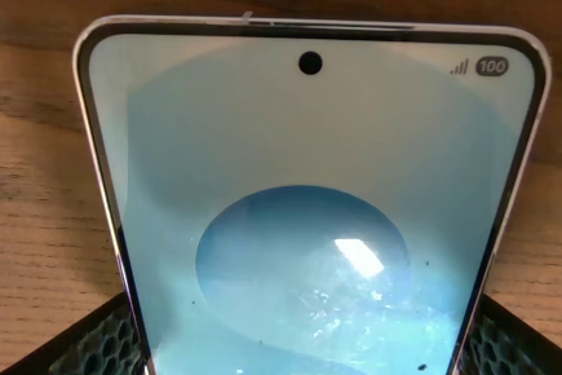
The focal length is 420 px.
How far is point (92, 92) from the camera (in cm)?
6.5
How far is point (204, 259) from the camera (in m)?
0.077
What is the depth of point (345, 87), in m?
0.062
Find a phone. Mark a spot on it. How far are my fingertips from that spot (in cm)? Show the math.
Where the fingertips would meet: pixel (292, 320), depth: about 9.5 cm
Phone: pixel (312, 144), depth: about 6.6 cm
Ahead = object depth - fingertip depth = 6.6 - 9.5 = -2.9 cm
Right of the fingertips: about 0.3 cm
Down from the fingertips: about -3.8 cm
Straight-line distance = sqrt(ahead^2 + right^2 + down^2) = sqrt((-2.9)^2 + 0.3^2 + (-3.8)^2) = 4.8 cm
